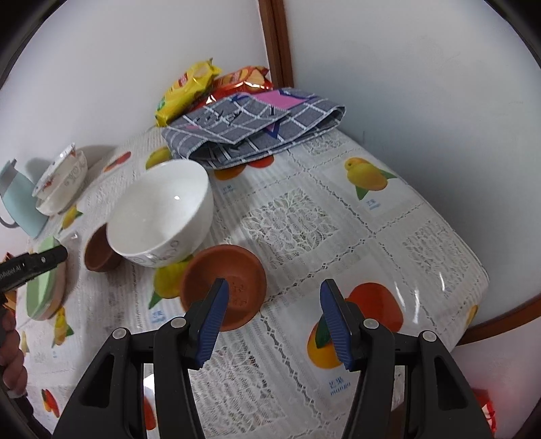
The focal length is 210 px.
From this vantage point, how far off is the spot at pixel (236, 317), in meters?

0.143 m.

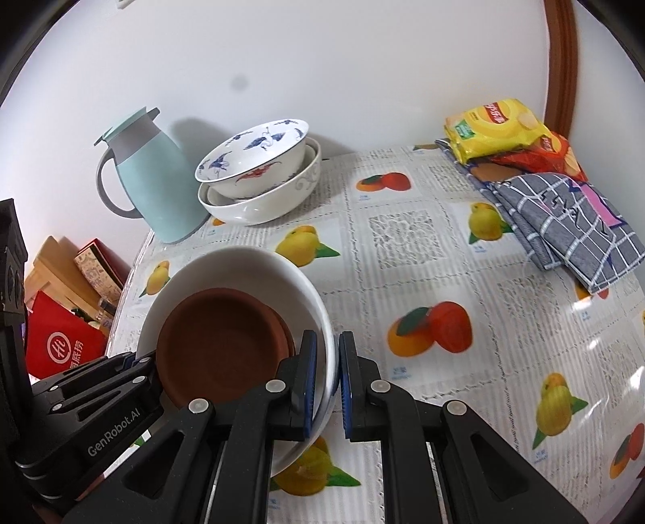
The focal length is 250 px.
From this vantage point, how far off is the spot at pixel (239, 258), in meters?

0.130 m.

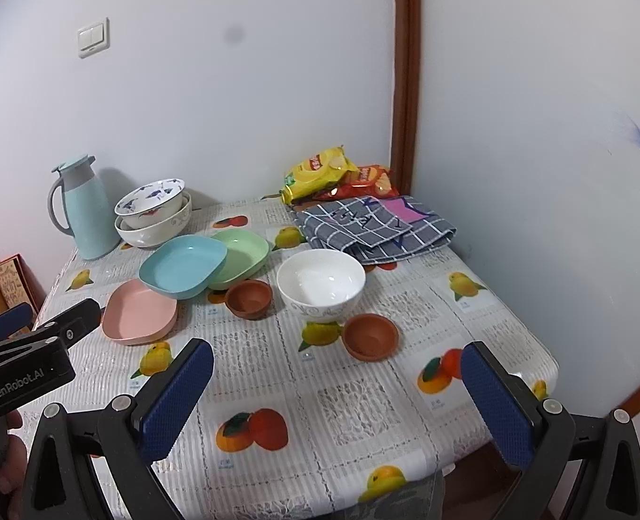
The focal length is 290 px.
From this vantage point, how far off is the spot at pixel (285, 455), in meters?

0.256 m.

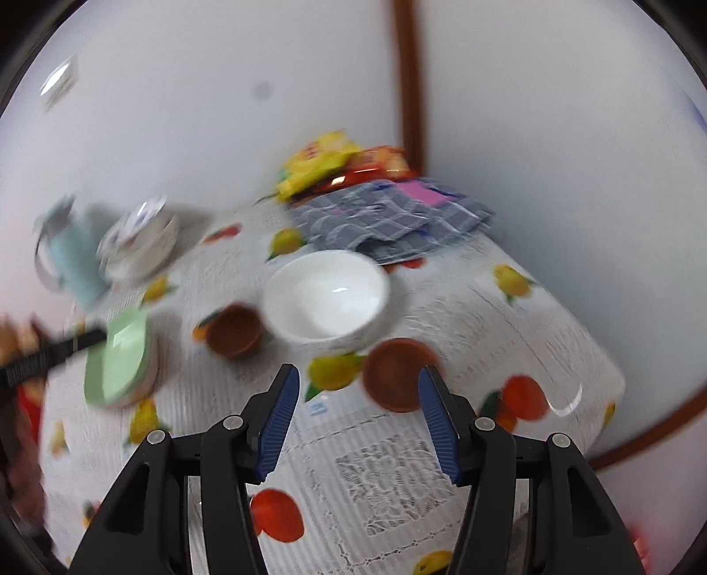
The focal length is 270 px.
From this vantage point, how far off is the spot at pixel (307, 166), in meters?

0.462 m.

